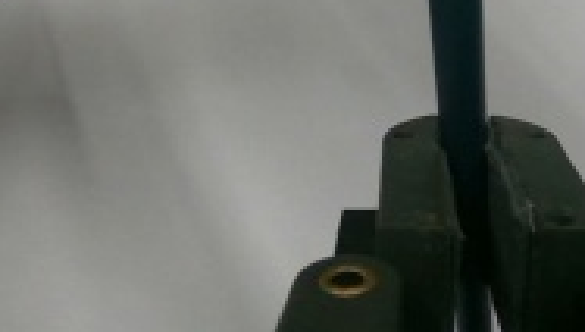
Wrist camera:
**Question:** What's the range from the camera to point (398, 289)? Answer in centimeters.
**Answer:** 6.9 cm

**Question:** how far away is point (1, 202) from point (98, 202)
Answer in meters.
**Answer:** 0.025 m

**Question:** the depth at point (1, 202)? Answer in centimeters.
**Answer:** 18.7 cm

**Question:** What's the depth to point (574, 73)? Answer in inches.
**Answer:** 7.2 in

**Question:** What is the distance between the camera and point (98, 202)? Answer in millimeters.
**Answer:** 181 mm

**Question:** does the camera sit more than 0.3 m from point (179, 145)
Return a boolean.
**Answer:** false

